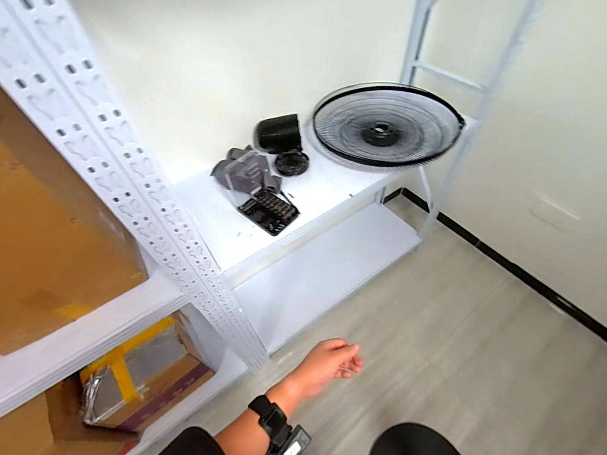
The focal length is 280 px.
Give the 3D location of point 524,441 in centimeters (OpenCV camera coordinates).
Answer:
(92.2, 89.5, 116.8)

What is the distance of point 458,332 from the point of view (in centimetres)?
140.4

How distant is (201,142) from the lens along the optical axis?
888 millimetres

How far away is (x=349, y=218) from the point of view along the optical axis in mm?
1772

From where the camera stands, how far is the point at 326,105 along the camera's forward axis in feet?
3.514

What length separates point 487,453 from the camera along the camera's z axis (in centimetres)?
117.1

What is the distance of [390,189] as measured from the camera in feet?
6.644

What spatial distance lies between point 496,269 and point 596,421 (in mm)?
732

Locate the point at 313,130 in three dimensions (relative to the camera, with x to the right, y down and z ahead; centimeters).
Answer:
(3.5, -35.3, 102.1)

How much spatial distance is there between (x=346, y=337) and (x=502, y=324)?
83.1cm

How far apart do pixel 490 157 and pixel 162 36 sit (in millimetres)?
1827

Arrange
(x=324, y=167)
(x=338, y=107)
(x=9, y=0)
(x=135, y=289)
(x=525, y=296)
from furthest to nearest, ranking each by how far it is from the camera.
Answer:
(x=525, y=296)
(x=338, y=107)
(x=324, y=167)
(x=135, y=289)
(x=9, y=0)

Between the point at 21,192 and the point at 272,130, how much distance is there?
2.236 feet

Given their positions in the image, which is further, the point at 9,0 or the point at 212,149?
the point at 212,149

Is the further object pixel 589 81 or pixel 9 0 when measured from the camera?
pixel 589 81

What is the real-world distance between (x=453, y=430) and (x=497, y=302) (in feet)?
2.297

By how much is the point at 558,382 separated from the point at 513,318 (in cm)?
31.7

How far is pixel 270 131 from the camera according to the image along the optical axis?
0.987 metres

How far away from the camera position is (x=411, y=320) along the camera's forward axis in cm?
147.9

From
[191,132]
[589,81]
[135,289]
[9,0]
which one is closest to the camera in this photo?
[9,0]

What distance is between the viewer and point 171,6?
68.2 centimetres

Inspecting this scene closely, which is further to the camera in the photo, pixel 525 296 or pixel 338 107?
pixel 525 296

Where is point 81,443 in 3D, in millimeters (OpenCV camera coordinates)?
(-697, 677, 878)
